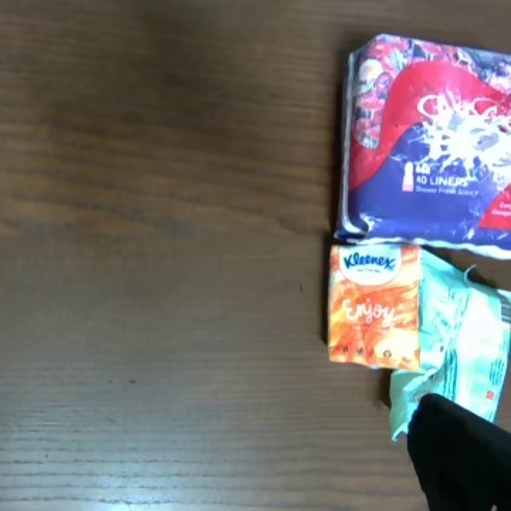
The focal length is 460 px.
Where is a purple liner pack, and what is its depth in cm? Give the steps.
Pixel: (447, 158)
Endpoints: (446, 246), (459, 46)
Size in the image = sqrt((459 - 446)^2 + (246 - 46)^2) = 200 px
True size ≈ 12.1 cm
Depth = focal length * true size / size in the image = 460 * 12.1 / 200 = 27.8 cm
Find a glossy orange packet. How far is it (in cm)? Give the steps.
Pixel: (375, 270)
Endpoints: (373, 364), (376, 244)
Size in the image = sqrt((376 - 373)^2 + (364 - 244)^2) = 120 px
True size ≈ 7.3 cm
Depth = focal length * true size / size in the image = 460 * 7.3 / 120 = 28.0 cm
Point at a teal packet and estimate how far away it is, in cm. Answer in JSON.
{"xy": [466, 310], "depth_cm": 28.6}
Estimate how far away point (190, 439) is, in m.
0.288
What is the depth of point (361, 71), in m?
0.276
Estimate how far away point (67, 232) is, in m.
0.287
